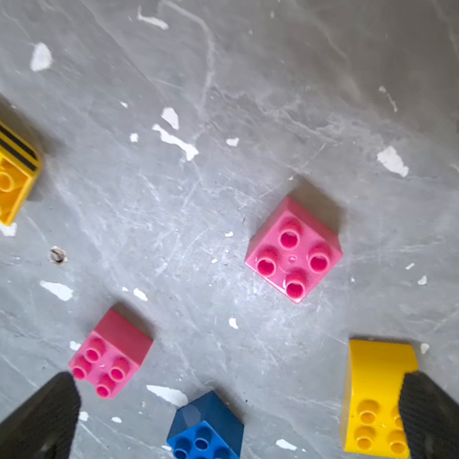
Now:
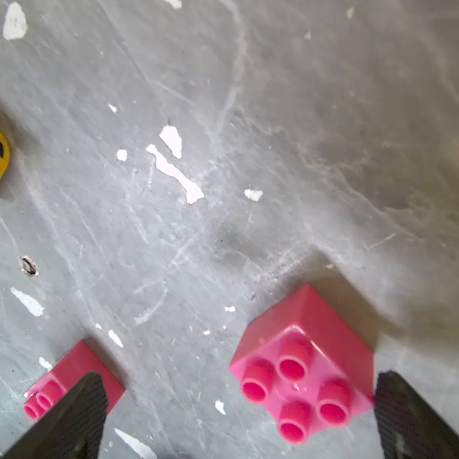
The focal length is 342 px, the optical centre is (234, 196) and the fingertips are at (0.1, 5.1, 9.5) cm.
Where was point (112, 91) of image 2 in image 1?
[123, 92]
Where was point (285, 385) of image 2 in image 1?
[285, 259]
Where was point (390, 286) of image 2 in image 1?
[330, 180]
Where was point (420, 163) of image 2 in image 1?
[329, 95]
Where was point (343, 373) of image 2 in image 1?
[322, 238]
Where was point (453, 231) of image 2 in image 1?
[357, 132]
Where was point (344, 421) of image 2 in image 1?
[329, 268]
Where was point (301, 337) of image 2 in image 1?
[292, 218]
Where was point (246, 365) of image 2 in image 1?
[258, 253]
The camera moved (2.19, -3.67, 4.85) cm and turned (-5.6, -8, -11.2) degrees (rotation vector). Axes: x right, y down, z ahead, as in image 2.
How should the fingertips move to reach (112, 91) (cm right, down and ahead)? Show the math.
In image 1: (123, 92)
Lens distortion: small
Without the rotation = (123, 92) rotated by (5.6, 8, 11.2) degrees = (196, 43)
Shift in x = 196 - 112 = 84 px
Pixels from centre = 196 - 234 = -38 px
Depth = (focal length * move right - pixels from centre * move ahead) / shift = (342 * 2.19 - (-38) * 4.85) / 84 = (748.98 - (-184.3)) / 84 = 933.28 / 84 = 11.1 cm
Right of the camera: about -4.0 cm
Down from the camera: about -3.2 cm
Offset = (right, down, depth) - fingertips = (-4.0, -3.2, 11.1) - (0.1, 5.1, 9.5) = (-4.1, -8.3, 1.6) cm
Between the fingers? no
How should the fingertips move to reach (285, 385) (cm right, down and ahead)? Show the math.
In image 1: (285, 259)
Lens distortion: small
Without the rotation = (285, 259) rotated by (5.6, 8, 11.2) degrees = (323, 240)
Shift in y = 240 - 385 = -145 px
Pixels from centre = 240 - 196 = 44 px
Depth = (focal length * move down - pixels from centre * move ahead) / shift = (342 * (-3.67) - 44 * 4.85) / (-145) = (-1255.14 - 213.4) / (-145) = -1468.54 / (-145) = 10.1 cm
Right of the camera: about 1.5 cm
Down from the camera: about 5.2 cm
Offset = (right, down, depth) - fingertips = (1.5, 5.2, 10.1) - (0.1, 5.1, 9.5) = (1.4, 0.1, 0.6) cm
Between the fingers? yes
